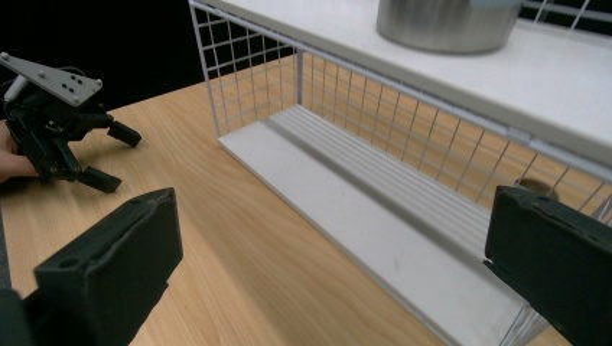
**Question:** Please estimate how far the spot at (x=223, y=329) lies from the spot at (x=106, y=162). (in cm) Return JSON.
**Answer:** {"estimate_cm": 30.2}

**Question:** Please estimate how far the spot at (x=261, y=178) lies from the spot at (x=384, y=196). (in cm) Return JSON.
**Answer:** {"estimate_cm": 15.5}

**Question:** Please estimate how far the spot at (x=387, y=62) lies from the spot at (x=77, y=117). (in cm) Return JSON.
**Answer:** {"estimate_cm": 38.6}

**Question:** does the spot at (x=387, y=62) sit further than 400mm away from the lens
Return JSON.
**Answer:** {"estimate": false}

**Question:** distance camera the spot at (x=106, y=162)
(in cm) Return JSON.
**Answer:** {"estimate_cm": 43.2}

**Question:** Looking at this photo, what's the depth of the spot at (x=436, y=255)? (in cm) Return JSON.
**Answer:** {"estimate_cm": 32.0}

